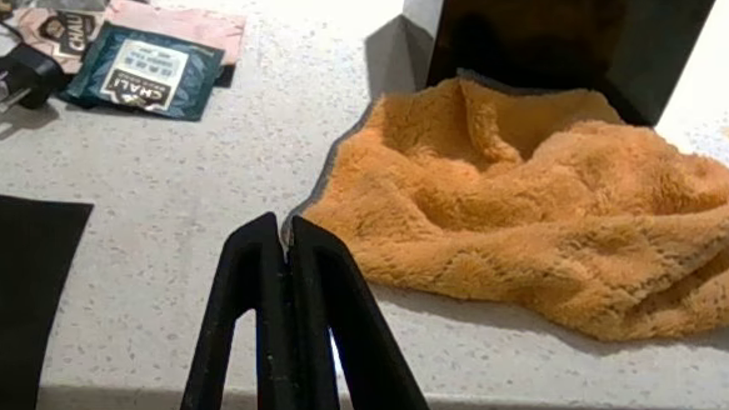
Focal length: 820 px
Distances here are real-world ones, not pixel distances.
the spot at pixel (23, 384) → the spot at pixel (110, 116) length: 8 in
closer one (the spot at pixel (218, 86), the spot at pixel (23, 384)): the spot at pixel (23, 384)
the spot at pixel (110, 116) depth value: 17 in
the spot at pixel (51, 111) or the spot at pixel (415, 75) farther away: the spot at pixel (415, 75)
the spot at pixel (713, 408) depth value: 13 in
